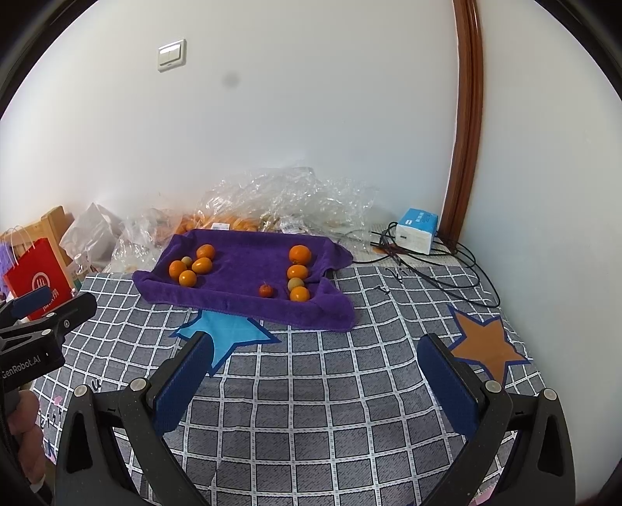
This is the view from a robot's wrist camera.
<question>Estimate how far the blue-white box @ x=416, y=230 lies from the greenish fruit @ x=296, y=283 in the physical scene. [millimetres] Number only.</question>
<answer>305</answer>
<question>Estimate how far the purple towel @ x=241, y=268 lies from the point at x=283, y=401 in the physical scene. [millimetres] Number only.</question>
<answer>280</answer>
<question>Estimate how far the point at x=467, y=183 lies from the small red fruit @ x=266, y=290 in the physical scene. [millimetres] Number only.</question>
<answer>592</answer>
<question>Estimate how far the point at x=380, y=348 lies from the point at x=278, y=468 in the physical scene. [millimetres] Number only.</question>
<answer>206</answer>
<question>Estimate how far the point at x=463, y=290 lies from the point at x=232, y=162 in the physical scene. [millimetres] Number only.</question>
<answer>631</answer>
